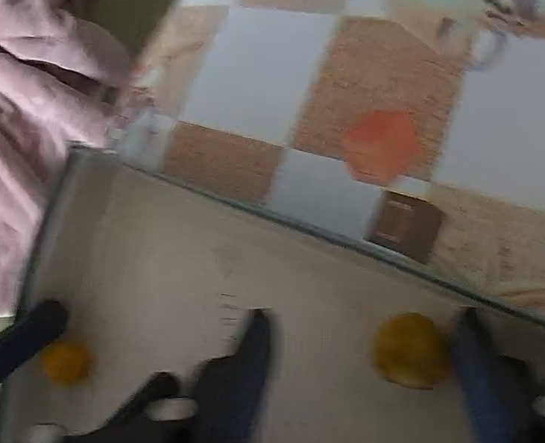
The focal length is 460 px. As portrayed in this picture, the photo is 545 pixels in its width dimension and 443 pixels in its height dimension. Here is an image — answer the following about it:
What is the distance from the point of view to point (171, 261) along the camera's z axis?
191 mm

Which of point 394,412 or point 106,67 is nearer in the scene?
point 394,412

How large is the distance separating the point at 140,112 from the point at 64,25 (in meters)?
0.276

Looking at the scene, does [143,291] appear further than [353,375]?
Yes

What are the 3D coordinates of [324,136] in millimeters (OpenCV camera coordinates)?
(20, -34, 178)

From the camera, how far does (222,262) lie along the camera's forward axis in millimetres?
177

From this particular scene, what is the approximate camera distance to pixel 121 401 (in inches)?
7.49

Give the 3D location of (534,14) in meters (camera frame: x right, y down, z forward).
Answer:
(0.098, -0.080, 0.142)

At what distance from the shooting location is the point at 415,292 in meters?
0.138

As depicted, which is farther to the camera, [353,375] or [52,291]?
[52,291]

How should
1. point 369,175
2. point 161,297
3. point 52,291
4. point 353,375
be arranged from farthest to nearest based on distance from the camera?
1. point 52,291
2. point 161,297
3. point 369,175
4. point 353,375

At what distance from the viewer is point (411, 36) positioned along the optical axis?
0.552 feet

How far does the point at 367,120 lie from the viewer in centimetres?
17.0

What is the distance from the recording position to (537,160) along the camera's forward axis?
132 millimetres

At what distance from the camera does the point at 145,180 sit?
0.697ft

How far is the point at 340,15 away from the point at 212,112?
73 millimetres

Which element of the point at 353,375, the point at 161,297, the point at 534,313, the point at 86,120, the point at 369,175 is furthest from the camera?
the point at 86,120

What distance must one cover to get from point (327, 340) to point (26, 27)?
439mm

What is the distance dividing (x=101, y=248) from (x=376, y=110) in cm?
14.5

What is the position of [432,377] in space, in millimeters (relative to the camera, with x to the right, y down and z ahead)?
(43, 44, 117)

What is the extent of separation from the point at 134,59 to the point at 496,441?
2.076 ft

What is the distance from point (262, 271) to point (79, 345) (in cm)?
11.1

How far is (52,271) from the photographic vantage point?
8.18 inches
